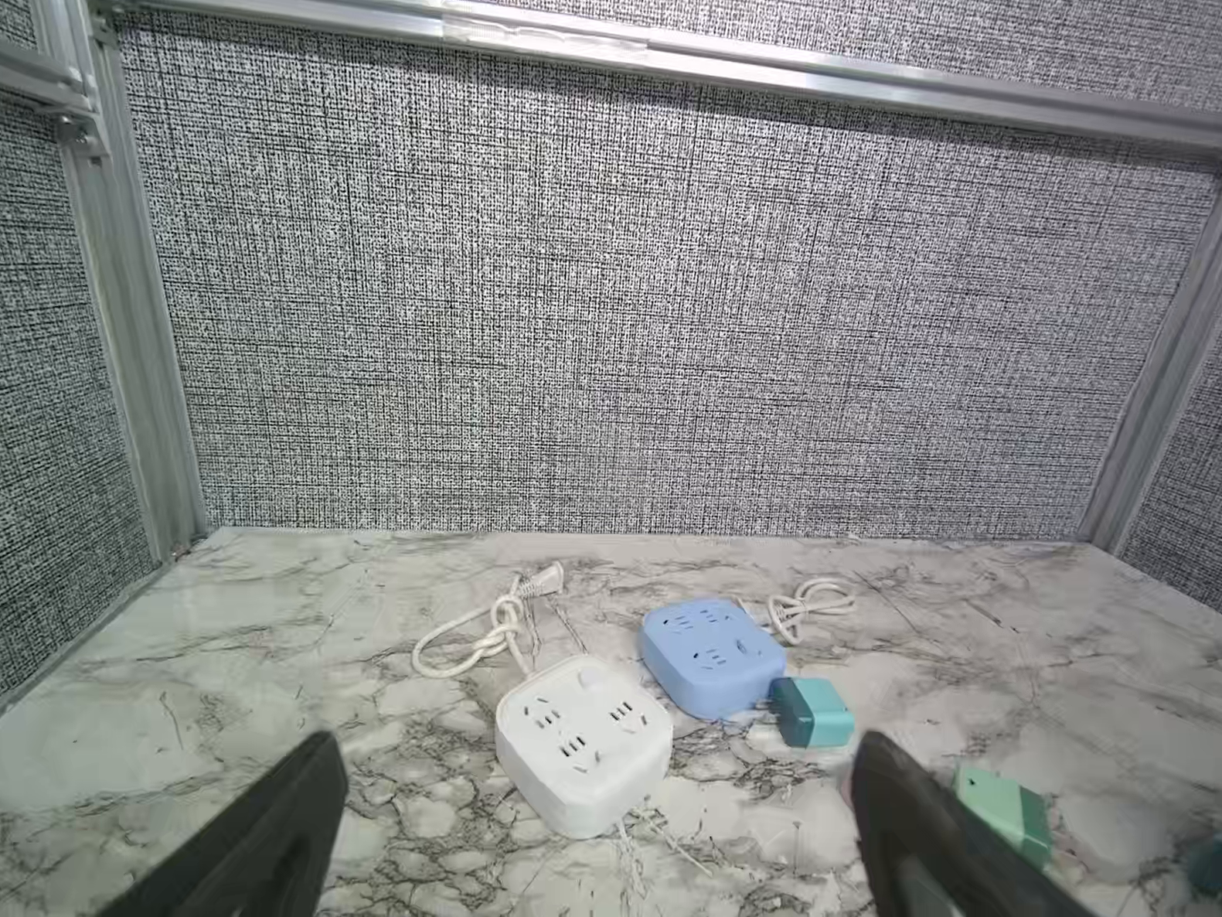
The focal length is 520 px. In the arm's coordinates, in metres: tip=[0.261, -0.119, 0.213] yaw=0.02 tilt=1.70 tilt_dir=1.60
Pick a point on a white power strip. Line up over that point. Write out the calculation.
White power strip: pixel (583, 731)
Spot straight below the gripper: below the image
Gap right in the image ≈ 0.014 m
Gap up in the image ≈ 0.186 m
Image right, in the arm's axes = (cos(yaw), sin(yaw)) = (cos(0.02), sin(0.02)) = (1.000, 0.020)
Image up, in the arm's axes = (-sin(yaw), cos(yaw)) = (-0.020, 1.000)
Move = gap right × image right + gap up × image up = 0.014 × (1.000, 0.020) + 0.186 × (-0.020, 1.000) = (0.010, 0.186) m
Target = tip + move = (0.261, -0.119) + (0.010, 0.186) = (0.271, 0.067) m
Length of the move = √(0.010² + 0.186²) = 0.186 m
Lined up to begin with (within 0.02 m)? 0.186 ≥ 0.02, so no
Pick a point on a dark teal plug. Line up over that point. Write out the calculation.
Dark teal plug: pixel (815, 721)
Spot straight below the gripper: below the image
Gap right in the image ≈ 0.174 m
Gap up in the image ≈ 0.210 m
Image right, in the arm's axes = (cos(yaw), sin(yaw)) = (cos(0.02), sin(0.02)) = (1.000, 0.020)
Image up, in the arm's axes = (-sin(yaw), cos(yaw)) = (-0.020, 1.000)
Move = gap right × image right + gap up × image up = 0.174 × (1.000, 0.020) + 0.210 × (-0.020, 1.000) = (0.170, 0.213) m
Target = tip + move = (0.261, -0.119) + (0.170, 0.213) = (0.431, 0.094) m
Length of the move = √(0.170² + 0.213²) = 0.273 m
Lined up to begin with (within 0.02 m)? 0.273 ≥ 0.02, so no
